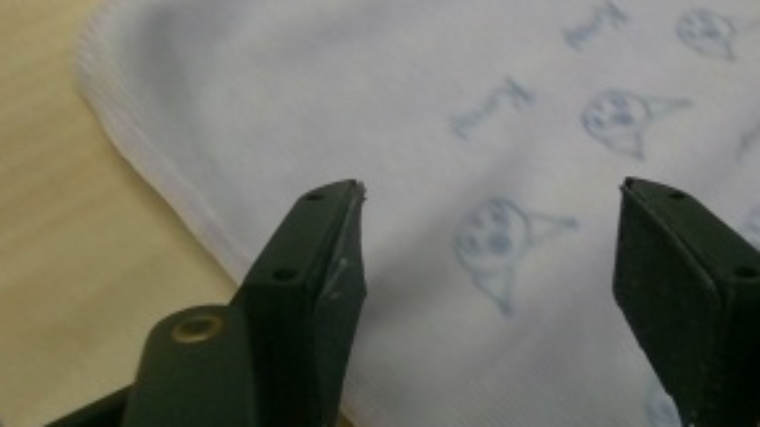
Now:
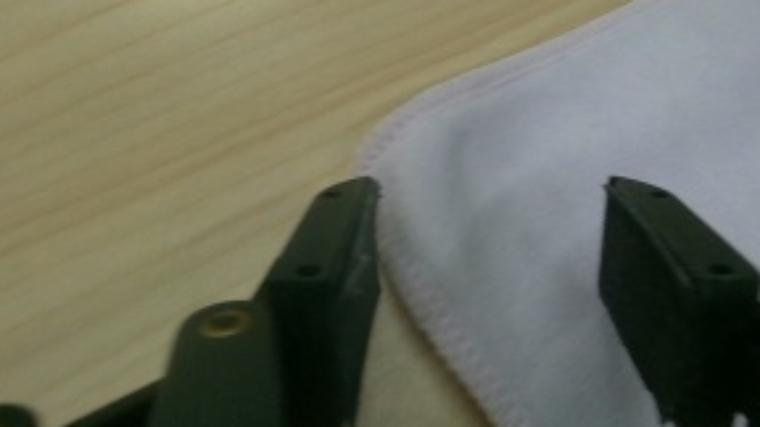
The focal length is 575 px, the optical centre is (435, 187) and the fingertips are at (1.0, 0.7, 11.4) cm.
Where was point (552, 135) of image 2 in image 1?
[261, 12]
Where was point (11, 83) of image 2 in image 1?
out of view
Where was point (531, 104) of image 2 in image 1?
out of view
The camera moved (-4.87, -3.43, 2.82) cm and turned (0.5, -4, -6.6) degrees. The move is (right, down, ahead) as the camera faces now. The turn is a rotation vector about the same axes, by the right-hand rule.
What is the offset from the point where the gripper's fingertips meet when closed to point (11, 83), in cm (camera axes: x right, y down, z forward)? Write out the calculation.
Match in image 1: out of view, so can't triangulate
Estimated depth: about 12.0 cm
Right of the camera: about -9.0 cm
Down from the camera: about -2.2 cm
Offset = (right, down, depth) - fingertips = (-9.0, -2.2, 12.0) - (1.0, 0.7, 11.4) = (-10.0, -2.9, 0.6) cm
Between the fingers? no
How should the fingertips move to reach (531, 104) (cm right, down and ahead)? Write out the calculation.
Match in image 1: out of view, so can't triangulate
Estimated depth: about 12.6 cm
Right of the camera = (x - centre x) * depth / focal length = (531 - 435) * 12.6 / 575 = 2.1 cm
Down from the camera = (y - centre y) * depth / focal length = (104 - 187) * 12.6 / 575 = -1.8 cm
Offset = (right, down, depth) - fingertips = (2.1, -1.8, 12.6) - (1.0, 0.7, 11.4) = (1.1, -2.5, 1.2) cm
Between the fingers? no
